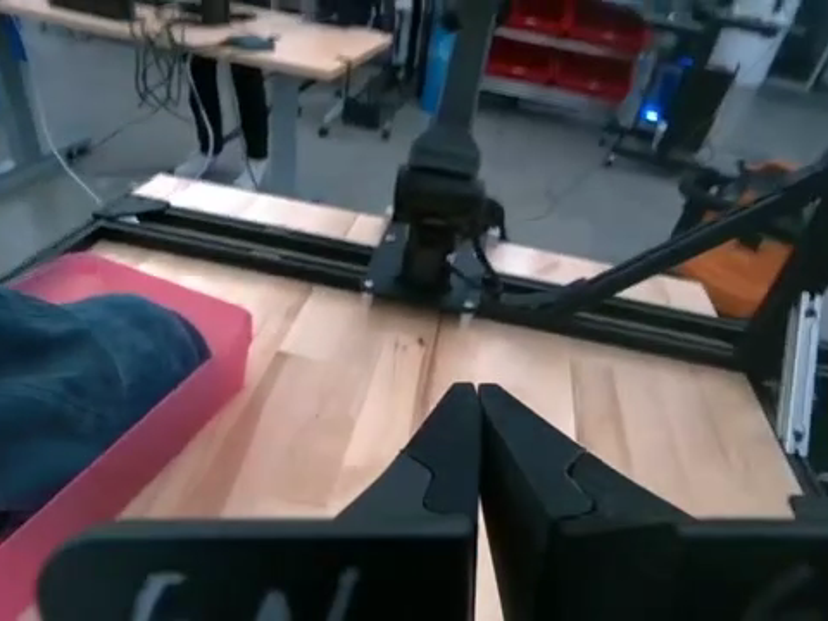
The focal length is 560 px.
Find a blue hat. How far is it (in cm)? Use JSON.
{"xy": [18, 378], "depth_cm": 31.5}
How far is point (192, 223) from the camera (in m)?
0.666
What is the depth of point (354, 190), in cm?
292.1
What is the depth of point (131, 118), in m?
3.143
